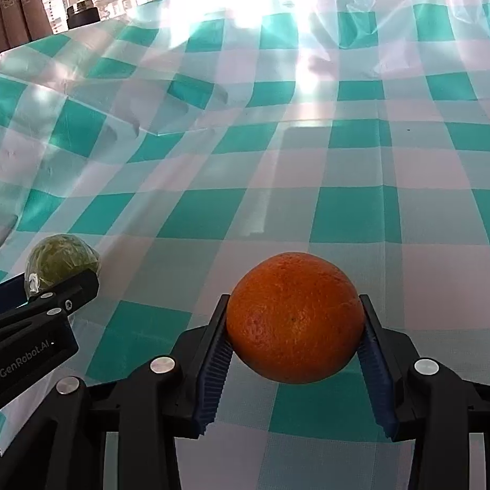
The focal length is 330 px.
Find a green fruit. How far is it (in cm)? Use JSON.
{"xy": [61, 256], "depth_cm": 15.6}
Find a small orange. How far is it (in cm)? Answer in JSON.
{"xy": [293, 313], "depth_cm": 9.0}
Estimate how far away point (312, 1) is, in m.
0.376
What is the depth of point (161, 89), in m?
0.357
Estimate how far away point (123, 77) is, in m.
0.338
